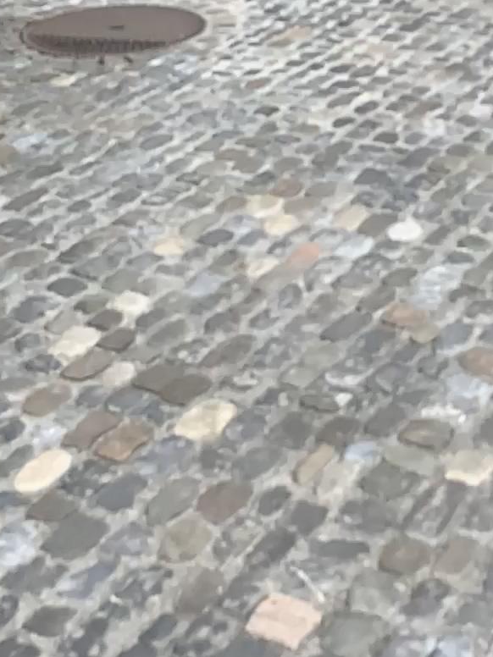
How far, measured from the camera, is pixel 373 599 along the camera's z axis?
2143 mm

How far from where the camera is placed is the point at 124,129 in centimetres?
408

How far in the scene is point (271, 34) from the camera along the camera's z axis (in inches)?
190

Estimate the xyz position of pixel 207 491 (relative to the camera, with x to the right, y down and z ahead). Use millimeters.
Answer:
(-70, 293, 2417)

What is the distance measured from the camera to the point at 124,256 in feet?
10.8

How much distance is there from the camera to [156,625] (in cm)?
211

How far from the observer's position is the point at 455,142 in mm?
3886

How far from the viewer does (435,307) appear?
3.00m

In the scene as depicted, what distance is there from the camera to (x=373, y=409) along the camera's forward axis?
8.67 feet

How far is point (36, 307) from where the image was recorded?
307 centimetres
